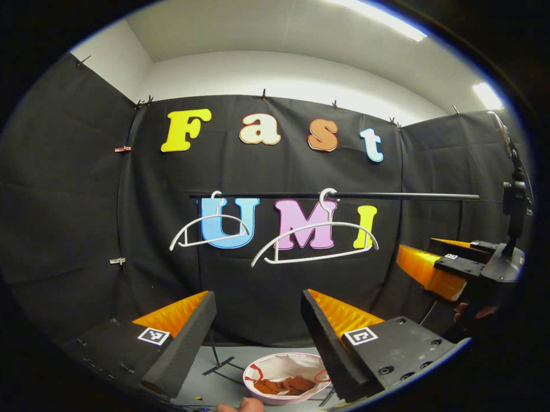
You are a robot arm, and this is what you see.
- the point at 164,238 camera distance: 0.885 m.
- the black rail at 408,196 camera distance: 0.322 m.
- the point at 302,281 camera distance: 0.974 m.
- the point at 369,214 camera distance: 1.058 m.
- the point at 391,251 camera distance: 1.098 m.
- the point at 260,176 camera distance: 0.991 m.
